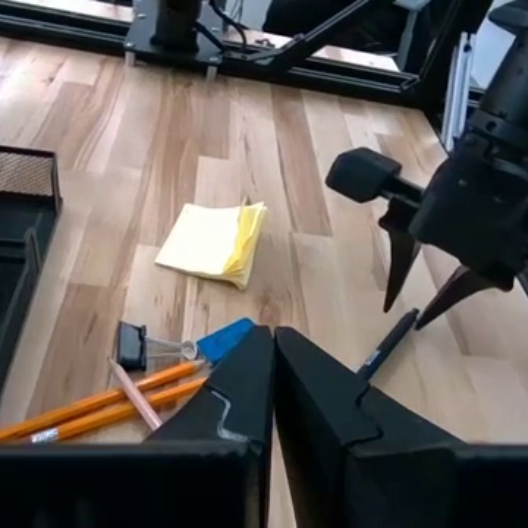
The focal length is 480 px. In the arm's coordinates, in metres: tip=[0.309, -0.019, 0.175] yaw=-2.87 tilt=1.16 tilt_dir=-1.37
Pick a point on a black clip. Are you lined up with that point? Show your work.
Black clip: pixel (134, 349)
Spot straight below the gripper: below the image
Offset right in the image ≈ -0.050 m
Offset up in the image ≈ 0.121 m
Image right, in the arm's axes = (cos(yaw), sin(yaw)) = (cos(-2.87), sin(-2.87)) = (-0.963, -0.268)
Image up, in the arm's axes = (-sin(yaw), cos(yaw)) = (0.268, -0.963)
Move = offset right × image right + offset up × image up = -0.050 × (-0.963, -0.268) + 0.121 × (0.268, -0.963) = (0.081, -0.103) m
Goal = tip + move = (0.309, -0.019) + (0.081, -0.103) = (0.390, -0.122) m
Length of the move = √(0.081² + (-0.103)²) = 0.131 m
Lined up (within 0.02 m)? 0.131 ≥ 0.02, so no
